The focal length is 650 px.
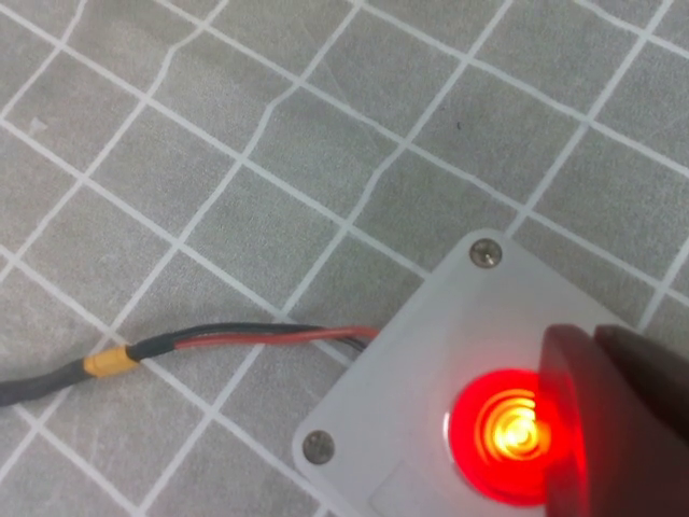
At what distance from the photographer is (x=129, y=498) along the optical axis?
0.218m

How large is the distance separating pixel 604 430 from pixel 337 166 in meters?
0.173

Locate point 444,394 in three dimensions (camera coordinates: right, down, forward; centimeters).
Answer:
(2.4, 2.9, 14.5)

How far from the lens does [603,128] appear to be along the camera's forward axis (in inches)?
8.97

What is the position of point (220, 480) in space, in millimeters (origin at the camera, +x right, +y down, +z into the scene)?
(-38, 71, 215)

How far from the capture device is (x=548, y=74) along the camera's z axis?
23.7 cm

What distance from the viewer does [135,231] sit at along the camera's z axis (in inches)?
9.62

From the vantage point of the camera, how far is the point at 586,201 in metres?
0.222

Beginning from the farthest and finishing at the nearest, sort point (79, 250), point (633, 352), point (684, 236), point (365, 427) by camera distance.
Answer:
point (79, 250)
point (684, 236)
point (365, 427)
point (633, 352)

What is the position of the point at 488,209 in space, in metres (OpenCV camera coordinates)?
(0.053, -0.020, 0.227)

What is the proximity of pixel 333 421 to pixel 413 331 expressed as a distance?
0.092ft

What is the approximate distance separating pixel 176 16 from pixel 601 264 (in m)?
0.191

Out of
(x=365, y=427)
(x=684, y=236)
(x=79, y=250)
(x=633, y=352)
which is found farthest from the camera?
(x=79, y=250)

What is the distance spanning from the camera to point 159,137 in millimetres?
254

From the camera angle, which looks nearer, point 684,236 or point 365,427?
point 365,427

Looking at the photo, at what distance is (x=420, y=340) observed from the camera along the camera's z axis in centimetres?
15.1

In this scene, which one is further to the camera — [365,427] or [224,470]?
[224,470]

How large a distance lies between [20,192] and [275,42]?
115 millimetres

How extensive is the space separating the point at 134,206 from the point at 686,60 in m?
0.206

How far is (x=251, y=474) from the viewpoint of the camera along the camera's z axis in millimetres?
214

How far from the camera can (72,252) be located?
24.6cm

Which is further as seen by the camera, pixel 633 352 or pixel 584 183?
pixel 584 183

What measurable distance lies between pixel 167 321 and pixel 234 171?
0.061 meters
